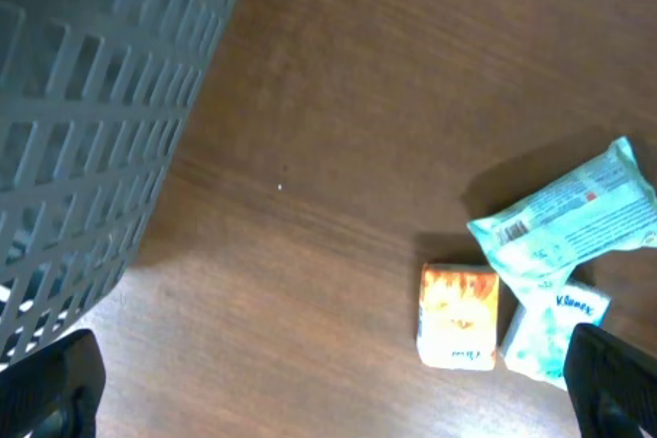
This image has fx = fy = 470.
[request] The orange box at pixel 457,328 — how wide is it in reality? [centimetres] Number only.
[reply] 5.5
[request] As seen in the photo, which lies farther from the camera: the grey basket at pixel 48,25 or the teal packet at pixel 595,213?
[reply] teal packet
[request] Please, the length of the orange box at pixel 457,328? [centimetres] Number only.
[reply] 7.8
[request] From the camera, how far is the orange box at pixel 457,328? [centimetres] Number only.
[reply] 34.7
